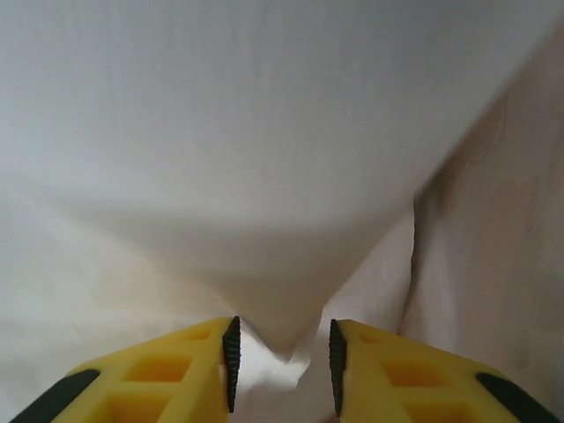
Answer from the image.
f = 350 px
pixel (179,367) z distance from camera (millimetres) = 72
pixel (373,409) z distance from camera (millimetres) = 61
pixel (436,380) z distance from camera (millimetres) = 68
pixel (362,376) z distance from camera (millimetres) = 69
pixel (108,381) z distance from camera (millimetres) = 62
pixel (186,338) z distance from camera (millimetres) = 78
